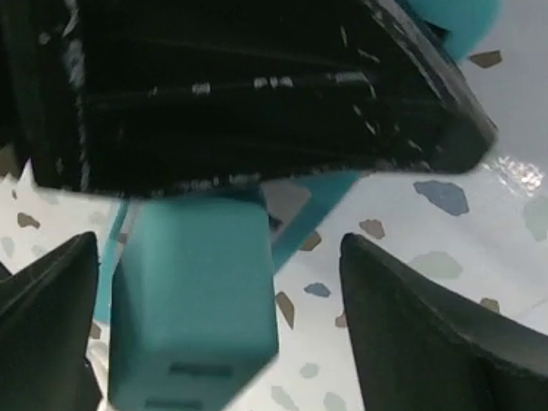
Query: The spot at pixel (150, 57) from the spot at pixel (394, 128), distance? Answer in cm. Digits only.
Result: 4.7
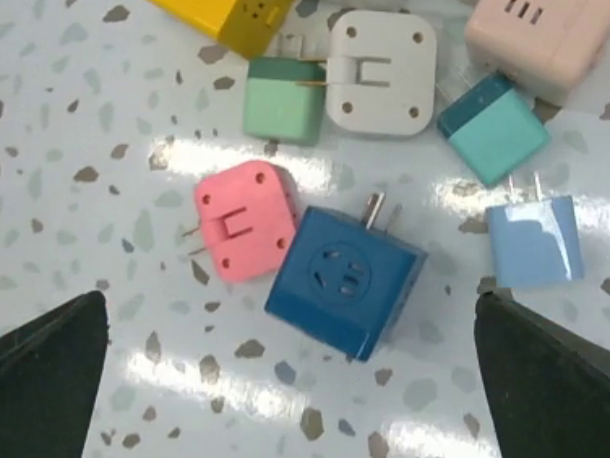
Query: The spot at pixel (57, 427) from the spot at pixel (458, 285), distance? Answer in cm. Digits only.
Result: 26.6
